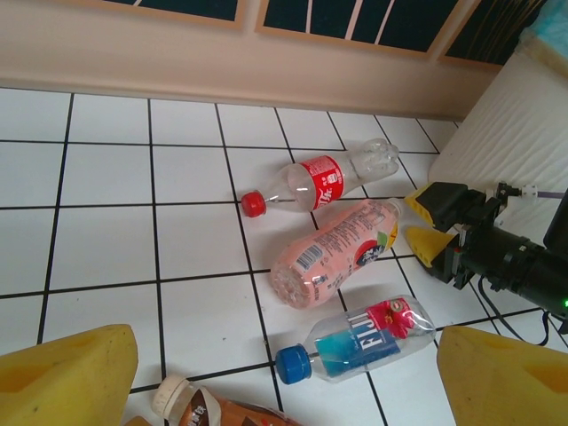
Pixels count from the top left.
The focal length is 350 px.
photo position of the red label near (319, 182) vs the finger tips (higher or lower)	higher
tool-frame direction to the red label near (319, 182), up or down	down
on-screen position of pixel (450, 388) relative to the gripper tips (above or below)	below
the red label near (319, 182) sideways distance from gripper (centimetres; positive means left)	-4.3
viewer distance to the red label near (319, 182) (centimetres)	43.6
